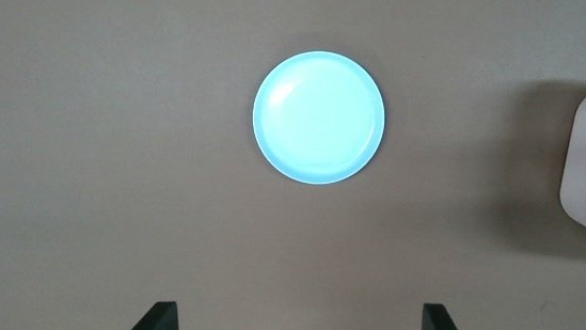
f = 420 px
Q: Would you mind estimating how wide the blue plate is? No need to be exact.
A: 18 cm
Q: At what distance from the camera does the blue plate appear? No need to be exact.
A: 59 cm
